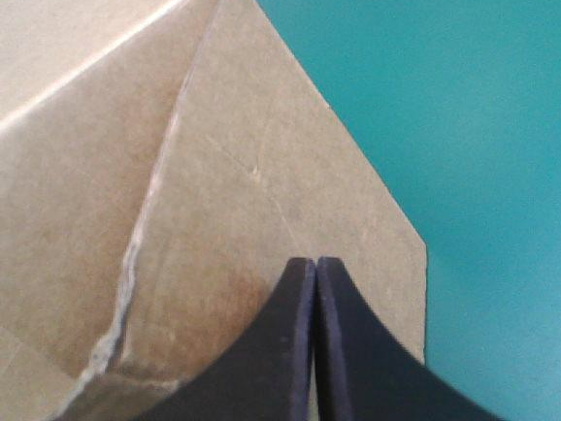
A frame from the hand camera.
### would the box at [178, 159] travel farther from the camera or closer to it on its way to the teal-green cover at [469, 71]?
farther

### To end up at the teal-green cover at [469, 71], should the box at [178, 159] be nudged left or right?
right

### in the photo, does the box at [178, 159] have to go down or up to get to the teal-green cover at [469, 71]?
up

